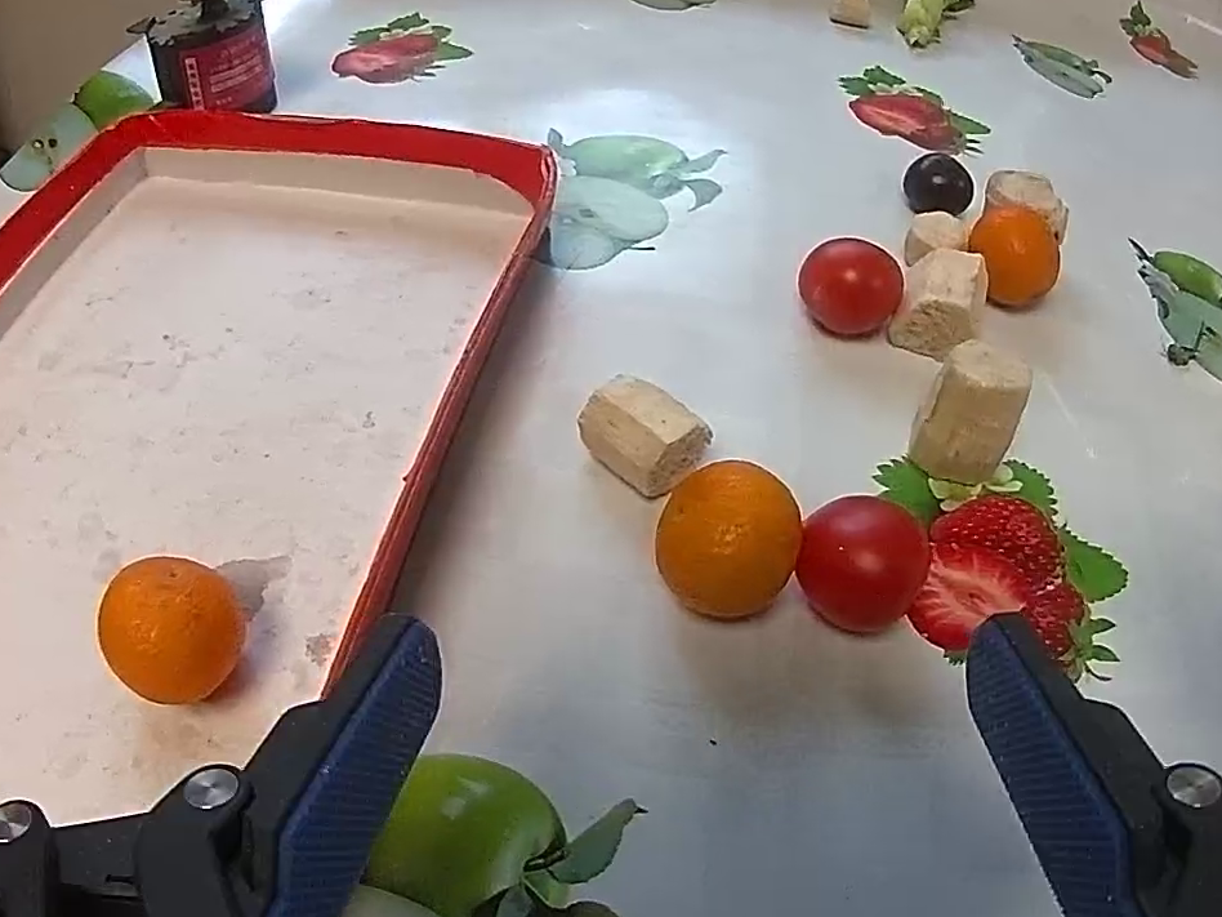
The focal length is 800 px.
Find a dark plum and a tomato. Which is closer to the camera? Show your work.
Dark plum: at (939, 183), depth ≈ 29.7 cm
Tomato: at (861, 561), depth ≈ 17.4 cm
Compare the depths: 17.4 < 29.7
Answer: tomato
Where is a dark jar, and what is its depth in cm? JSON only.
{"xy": [214, 61], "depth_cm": 27.7}
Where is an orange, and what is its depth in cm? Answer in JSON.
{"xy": [730, 539], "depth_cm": 16.9}
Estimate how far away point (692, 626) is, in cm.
18.5
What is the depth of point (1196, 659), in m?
0.191
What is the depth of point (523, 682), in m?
0.170
